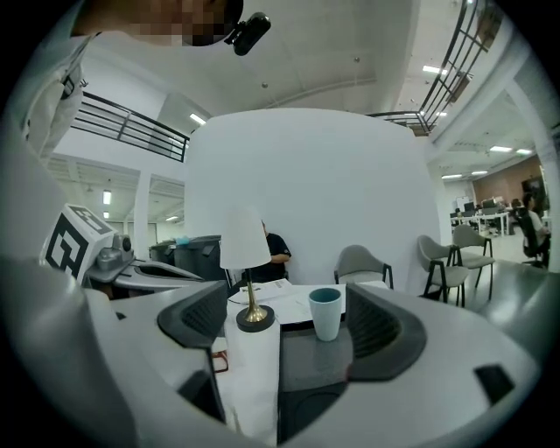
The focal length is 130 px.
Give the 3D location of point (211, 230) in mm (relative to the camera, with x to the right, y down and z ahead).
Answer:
(-1180, 169, 2032)

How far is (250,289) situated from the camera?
0.39m

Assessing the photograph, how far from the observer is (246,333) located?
0.32m

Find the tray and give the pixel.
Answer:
(306,350)

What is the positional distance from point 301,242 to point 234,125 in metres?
2.33

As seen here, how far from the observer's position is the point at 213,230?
2.01 m

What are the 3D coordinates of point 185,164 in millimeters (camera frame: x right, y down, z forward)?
(-2308, -1335, 2621)

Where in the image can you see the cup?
(325, 312)

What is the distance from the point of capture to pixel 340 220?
4.445 feet

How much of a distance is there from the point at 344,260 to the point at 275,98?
20.445 ft

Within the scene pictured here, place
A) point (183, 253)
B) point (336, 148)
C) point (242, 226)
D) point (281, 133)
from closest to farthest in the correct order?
point (242, 226)
point (183, 253)
point (336, 148)
point (281, 133)

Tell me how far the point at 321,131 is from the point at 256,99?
4923 millimetres

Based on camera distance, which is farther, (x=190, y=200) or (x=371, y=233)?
(x=190, y=200)

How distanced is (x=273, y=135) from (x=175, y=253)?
1.98 m

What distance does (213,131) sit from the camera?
2.31m

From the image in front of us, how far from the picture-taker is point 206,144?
2345 mm

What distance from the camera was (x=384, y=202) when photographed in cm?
120.8

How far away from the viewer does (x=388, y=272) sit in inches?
39.33

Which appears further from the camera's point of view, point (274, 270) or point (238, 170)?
point (238, 170)
